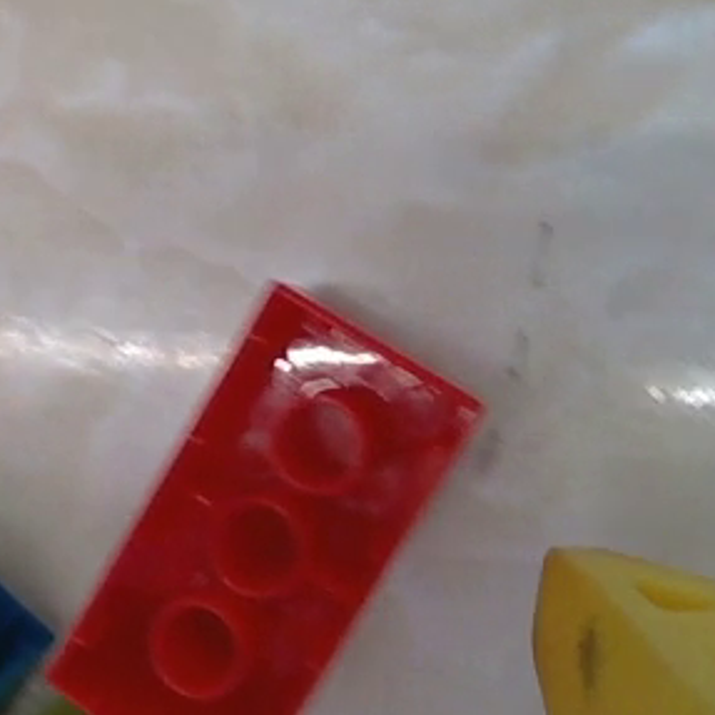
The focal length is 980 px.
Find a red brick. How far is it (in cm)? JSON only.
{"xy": [262, 541], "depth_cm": 13.4}
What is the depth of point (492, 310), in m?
0.146
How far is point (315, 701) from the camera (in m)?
0.146
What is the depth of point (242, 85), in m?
0.159
